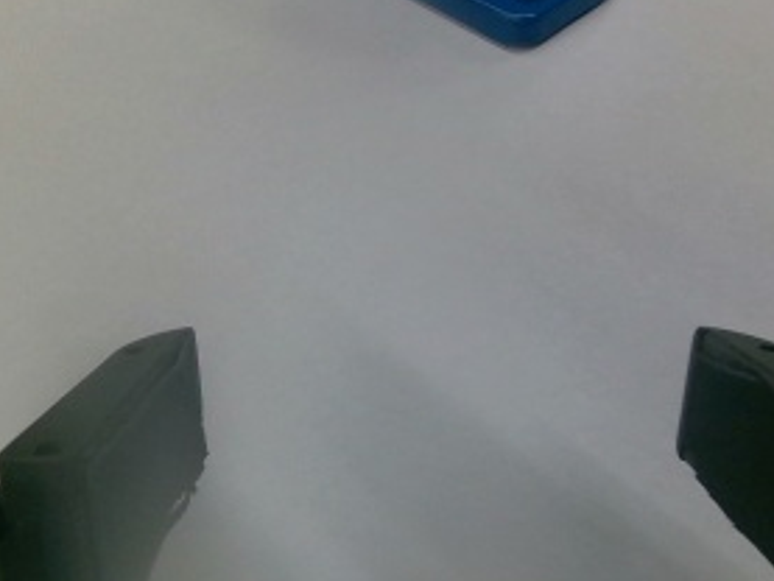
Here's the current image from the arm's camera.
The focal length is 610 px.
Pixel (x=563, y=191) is 0.0 cm above the table.
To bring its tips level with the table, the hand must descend 3.3 cm.
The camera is 13.5 cm above the table.
